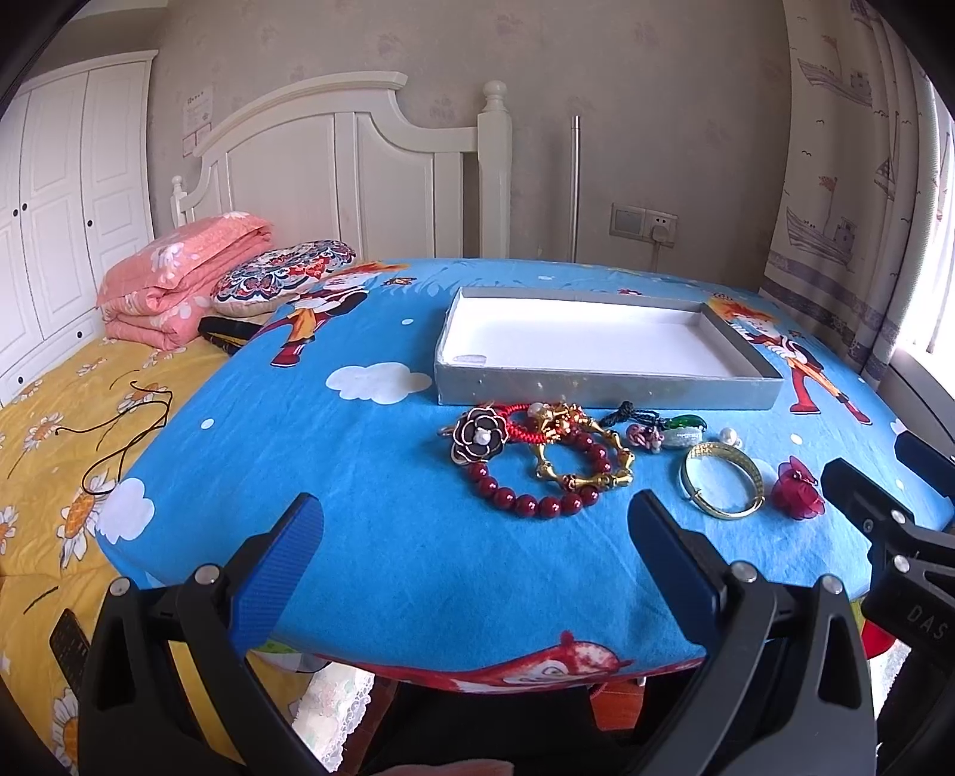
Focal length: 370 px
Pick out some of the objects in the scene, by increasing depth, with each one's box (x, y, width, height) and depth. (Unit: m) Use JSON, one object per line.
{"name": "dark red bead bracelet", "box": [466, 461, 133, 58], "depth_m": 0.182}
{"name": "black flower ornament", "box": [451, 407, 58, 59], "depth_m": 0.194}
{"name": "gold bangle", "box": [680, 441, 85, 79], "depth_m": 0.201}
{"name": "green jade pendant", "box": [663, 414, 44, 17], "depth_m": 0.231}
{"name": "silver box tray", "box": [435, 288, 348, 121], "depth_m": 0.328}
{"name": "patterned pillow", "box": [212, 241, 144, 77], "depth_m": 0.646}

